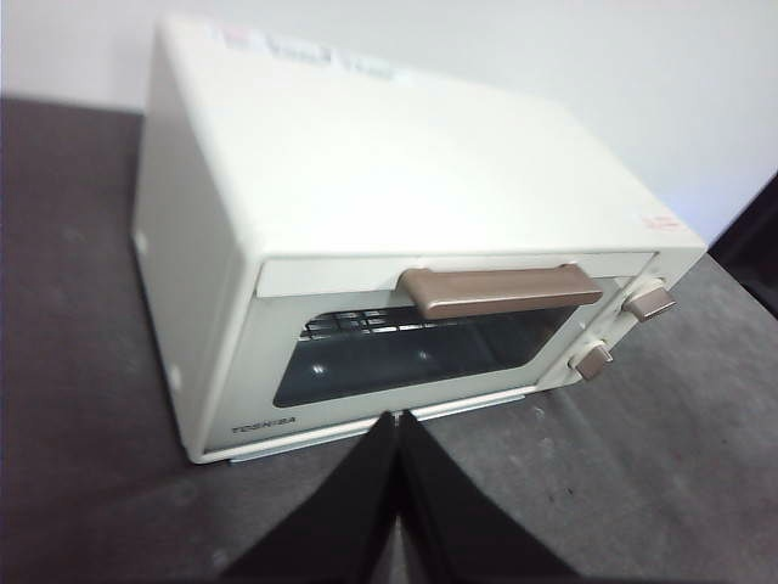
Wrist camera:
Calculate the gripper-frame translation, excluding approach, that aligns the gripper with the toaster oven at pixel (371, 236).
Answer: 1.4 centimeters left, then 0.4 centimeters up.
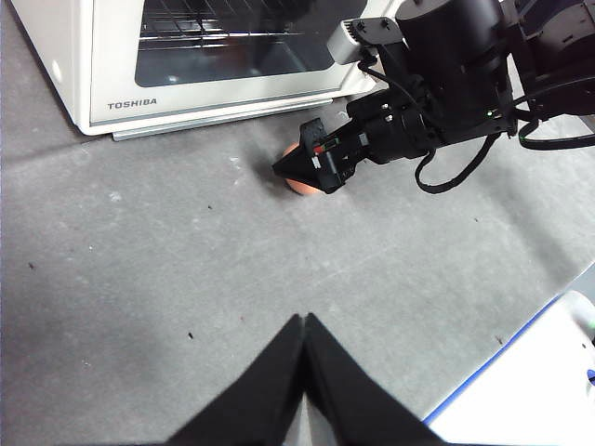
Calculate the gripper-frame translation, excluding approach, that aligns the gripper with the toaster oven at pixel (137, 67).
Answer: 13.3 centimeters left, then 6.9 centimeters up.
